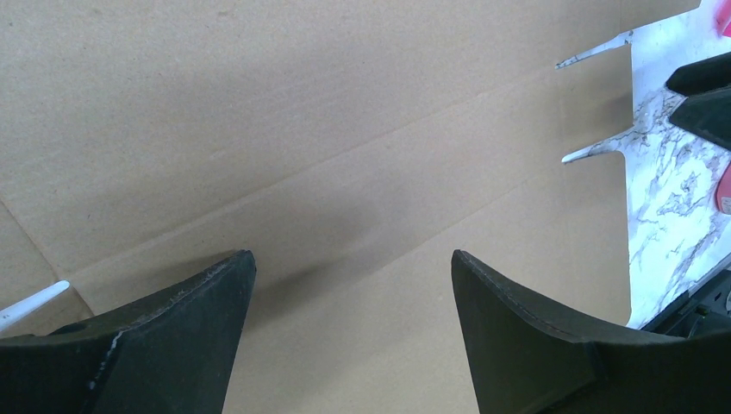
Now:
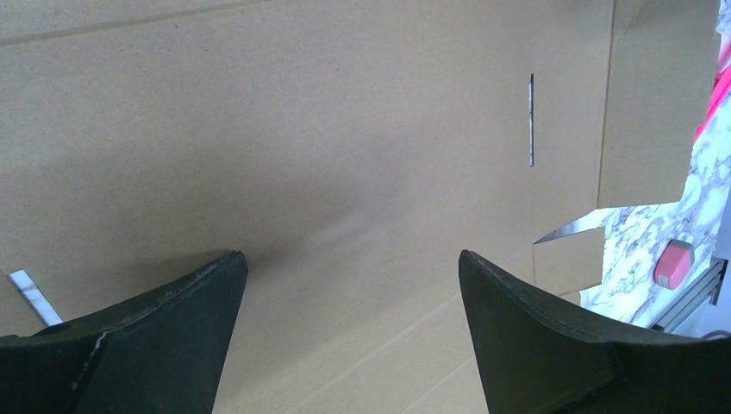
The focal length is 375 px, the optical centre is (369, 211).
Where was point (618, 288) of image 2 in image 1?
[670, 206]
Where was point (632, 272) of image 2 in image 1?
[686, 189]
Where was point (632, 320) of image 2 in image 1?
[691, 257]
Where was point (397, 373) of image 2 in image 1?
[376, 249]
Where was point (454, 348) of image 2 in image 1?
[454, 232]
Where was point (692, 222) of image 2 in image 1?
out of view
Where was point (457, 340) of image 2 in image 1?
[456, 222]
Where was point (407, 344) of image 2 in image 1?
[385, 211]
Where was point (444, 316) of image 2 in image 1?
[434, 182]
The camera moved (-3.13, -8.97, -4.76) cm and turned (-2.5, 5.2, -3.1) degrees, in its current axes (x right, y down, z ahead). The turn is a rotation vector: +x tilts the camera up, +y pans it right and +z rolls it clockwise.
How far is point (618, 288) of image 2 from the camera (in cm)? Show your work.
Match in image 1: (670, 206)
Lens distortion: small
With the camera's turn undone = (670, 206) rotated by (2.5, -5.2, 3.1) degrees = (618, 205)
Disparity in y = 205 - 288 = -83 px
Pixels from centre = 205 - 211 = -6 px
Depth = (focal length * move down - pixels from centre * move ahead) / disparity = (375 * (-8.97) - (-6) * (-4.76)) / (-83) = (-3363.75 - 28.56) / (-83) = -3392.31 / (-83) = 40.9 cm
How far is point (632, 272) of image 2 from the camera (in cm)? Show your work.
Match in image 1: (686, 189)
Lens distortion: small
With the camera's turn undone = (686, 189) rotated by (2.5, -5.2, 3.1) degrees = (633, 190)
Disparity in y = 190 - 272 = -82 px
Pixels from centre = 190 - 211 = -21 px
Depth = (focal length * move down - pixels from centre * move ahead) / disparity = (375 * (-8.97) - (-21) * (-4.76)) / (-82) = (-3363.75 - 99.96) / (-82) = -3463.71 / (-82) = 42.2 cm
